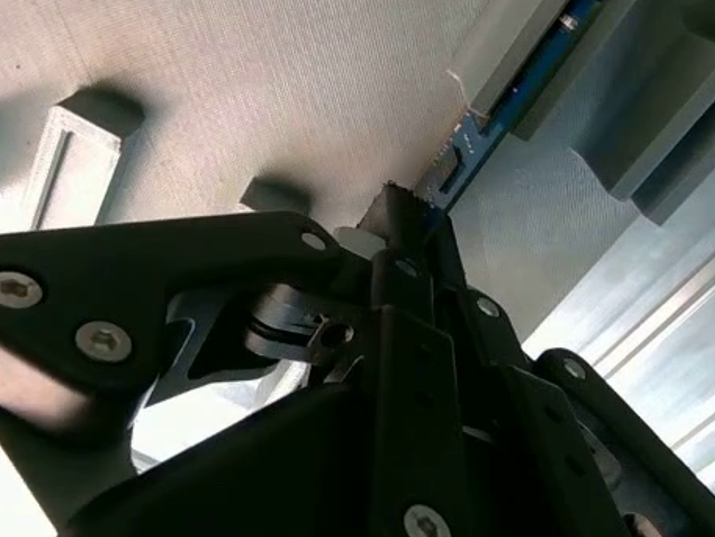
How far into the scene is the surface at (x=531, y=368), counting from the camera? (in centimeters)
That's 11.9 cm.
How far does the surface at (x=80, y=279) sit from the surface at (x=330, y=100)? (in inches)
The distance is about 3.2 in.
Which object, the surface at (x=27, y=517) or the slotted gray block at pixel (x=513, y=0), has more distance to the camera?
Probably the slotted gray block at pixel (x=513, y=0).
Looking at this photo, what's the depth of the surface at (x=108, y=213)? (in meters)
Roughly 0.165 m from the viewpoint.
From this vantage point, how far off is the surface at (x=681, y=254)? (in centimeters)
About 16.8 cm from the camera.
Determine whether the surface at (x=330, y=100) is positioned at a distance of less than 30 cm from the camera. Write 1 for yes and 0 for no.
1
